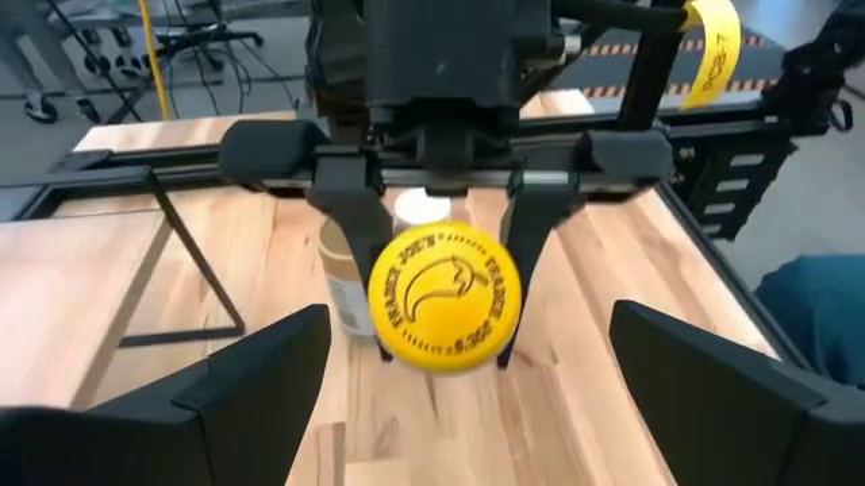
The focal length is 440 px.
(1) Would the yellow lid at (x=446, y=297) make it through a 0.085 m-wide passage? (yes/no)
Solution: Yes.
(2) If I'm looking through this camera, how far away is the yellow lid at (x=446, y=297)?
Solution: 13.5 cm from the camera.
